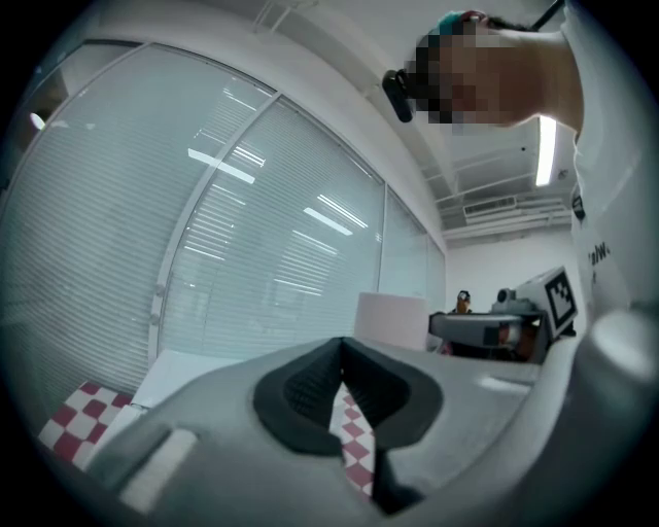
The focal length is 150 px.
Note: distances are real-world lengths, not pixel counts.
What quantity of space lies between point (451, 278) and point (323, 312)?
325.8cm

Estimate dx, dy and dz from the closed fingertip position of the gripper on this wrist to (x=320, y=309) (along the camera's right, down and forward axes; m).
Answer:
(-0.069, 0.213, 0.745)

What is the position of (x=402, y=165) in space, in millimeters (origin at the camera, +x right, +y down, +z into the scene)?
(978, -1352, 1845)

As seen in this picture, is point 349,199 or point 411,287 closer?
point 349,199

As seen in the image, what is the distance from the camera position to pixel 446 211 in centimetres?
295.3

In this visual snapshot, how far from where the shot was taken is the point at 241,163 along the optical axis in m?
0.620

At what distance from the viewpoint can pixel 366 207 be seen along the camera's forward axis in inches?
48.11

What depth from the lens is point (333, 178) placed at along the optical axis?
101.4 centimetres

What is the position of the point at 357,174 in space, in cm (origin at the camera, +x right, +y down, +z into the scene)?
(22.2, -74.6, 120.5)

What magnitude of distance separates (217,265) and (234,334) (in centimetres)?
29.5

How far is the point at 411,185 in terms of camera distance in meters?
1.956

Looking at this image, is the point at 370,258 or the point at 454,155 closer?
the point at 370,258

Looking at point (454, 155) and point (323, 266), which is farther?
point (454, 155)

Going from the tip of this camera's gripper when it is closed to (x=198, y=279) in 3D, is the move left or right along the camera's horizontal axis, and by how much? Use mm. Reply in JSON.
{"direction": "left", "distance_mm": 526}

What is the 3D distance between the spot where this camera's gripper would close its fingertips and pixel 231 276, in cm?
63.4

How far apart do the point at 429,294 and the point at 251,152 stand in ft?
8.426

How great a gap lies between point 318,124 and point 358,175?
52.7cm

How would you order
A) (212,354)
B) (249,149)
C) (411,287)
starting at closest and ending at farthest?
(212,354), (249,149), (411,287)

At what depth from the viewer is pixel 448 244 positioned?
308.8 cm

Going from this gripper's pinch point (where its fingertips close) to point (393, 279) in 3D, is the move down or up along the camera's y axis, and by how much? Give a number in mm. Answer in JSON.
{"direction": "down", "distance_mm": 108}

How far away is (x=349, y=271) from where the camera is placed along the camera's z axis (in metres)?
1.030

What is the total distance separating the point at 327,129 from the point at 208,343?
1.547 m

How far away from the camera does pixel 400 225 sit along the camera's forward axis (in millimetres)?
1592

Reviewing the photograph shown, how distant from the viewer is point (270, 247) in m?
0.704

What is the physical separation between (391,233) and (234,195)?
133.3 centimetres

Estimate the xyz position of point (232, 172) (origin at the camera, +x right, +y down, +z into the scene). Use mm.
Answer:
(-463, -420, 593)

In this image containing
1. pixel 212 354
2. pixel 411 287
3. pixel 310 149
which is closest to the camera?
pixel 212 354
